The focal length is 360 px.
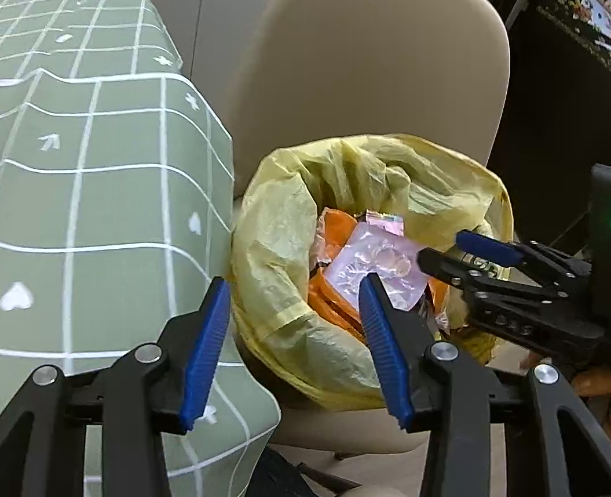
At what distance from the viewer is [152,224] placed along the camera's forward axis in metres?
0.158

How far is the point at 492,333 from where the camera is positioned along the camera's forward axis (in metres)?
0.174

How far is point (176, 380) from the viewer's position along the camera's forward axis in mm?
73

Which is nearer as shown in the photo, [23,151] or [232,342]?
[23,151]

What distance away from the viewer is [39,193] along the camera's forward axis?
0.142 metres

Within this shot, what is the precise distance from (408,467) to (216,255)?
0.952m

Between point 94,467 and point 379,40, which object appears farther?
point 379,40

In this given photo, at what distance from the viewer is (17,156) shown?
0.477 ft

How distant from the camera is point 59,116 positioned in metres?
0.171

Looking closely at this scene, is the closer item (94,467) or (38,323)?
(94,467)

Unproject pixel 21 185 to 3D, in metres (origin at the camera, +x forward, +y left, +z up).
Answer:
(0.139, 0.147, 0.027)

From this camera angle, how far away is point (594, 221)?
14.0 cm

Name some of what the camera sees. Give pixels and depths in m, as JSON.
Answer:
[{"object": "yellow plastic-lined bin", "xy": [278, 258], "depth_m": 0.227}, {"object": "green checked table", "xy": [24, 236], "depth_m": 0.128}]

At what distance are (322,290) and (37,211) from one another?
193 mm

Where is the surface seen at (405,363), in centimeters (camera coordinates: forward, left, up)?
(7.7, -2.3, -2.7)

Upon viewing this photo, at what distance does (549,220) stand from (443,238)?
145.8 centimetres

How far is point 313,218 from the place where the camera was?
255mm

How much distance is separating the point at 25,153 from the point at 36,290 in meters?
0.087
